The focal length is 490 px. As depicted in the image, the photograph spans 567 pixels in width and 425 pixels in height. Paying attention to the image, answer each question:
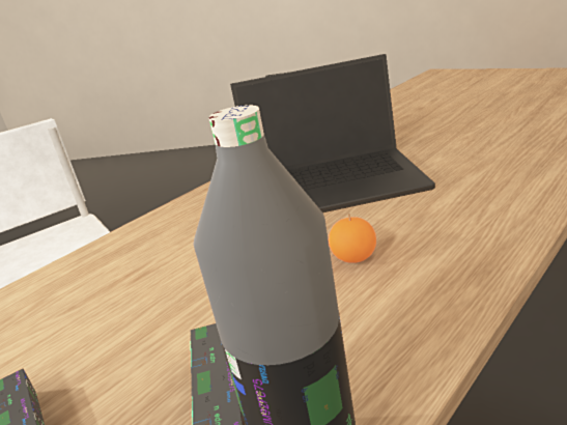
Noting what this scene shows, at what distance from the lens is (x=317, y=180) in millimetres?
945

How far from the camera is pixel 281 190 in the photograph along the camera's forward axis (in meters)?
0.29

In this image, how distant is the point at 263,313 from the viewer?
298 millimetres

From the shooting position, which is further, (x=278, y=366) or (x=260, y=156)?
(x=278, y=366)

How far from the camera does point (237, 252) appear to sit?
0.934 feet

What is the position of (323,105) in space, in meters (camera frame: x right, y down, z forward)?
(0.083, -0.220, 0.994)

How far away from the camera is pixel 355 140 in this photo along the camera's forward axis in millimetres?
1023

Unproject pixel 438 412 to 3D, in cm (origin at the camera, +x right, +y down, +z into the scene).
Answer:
(14.3, 18.3, 44.6)

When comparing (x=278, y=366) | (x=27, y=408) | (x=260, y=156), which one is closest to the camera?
(x=260, y=156)

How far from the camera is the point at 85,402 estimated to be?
1.753 ft

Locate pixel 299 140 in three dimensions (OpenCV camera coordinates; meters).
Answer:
(0.032, -0.150, 1.011)

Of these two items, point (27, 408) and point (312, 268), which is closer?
point (312, 268)

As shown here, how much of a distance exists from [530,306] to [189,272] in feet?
4.65

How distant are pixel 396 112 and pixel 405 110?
27mm

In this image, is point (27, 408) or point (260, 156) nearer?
point (260, 156)

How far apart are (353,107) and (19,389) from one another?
0.76 meters

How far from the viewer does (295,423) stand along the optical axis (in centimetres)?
34.0

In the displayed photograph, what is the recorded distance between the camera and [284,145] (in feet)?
3.32

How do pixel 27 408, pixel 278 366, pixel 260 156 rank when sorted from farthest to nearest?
pixel 27 408
pixel 278 366
pixel 260 156

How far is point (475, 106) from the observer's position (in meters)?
1.24

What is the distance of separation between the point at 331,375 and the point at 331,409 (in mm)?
29

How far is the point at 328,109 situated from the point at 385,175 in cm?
19.3

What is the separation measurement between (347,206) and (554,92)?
75.6 centimetres
